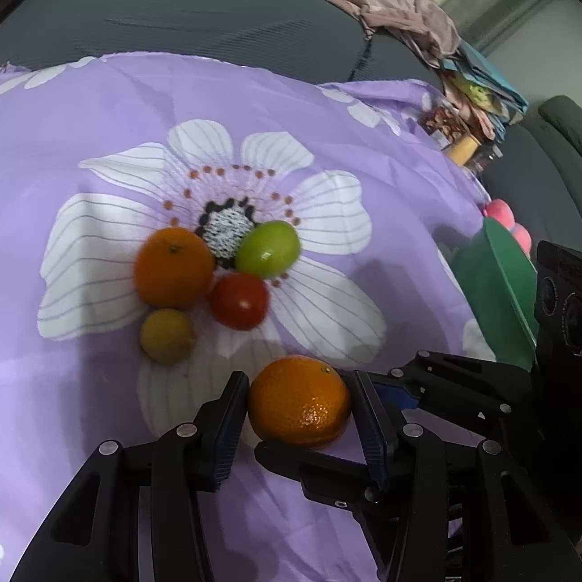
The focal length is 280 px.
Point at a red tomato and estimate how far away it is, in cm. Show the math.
Location: (239, 297)
Opposite edges: (210, 292), (266, 309)
Span in the image = sqrt((266 - 210)**2 + (309 - 292)**2) = 59 px
Real span ~ 3.1 cm
Distance from the camera = focal length * real span / span in the image = 280 * 3.1 / 59 = 14.7 cm
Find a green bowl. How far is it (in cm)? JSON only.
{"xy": [493, 269], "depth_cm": 20.7}
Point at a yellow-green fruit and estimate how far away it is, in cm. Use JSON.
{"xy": [167, 336], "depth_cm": 11.4}
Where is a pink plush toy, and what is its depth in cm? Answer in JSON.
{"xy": [498, 209], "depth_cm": 52.5}
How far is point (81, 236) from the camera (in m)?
0.10
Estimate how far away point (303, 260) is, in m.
0.20
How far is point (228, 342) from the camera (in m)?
0.15
